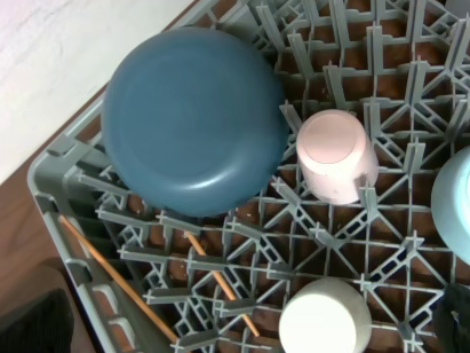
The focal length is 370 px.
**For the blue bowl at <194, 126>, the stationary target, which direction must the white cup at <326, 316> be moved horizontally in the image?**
left

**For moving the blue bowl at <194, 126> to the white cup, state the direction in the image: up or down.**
down

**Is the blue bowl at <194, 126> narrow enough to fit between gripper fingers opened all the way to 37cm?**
yes

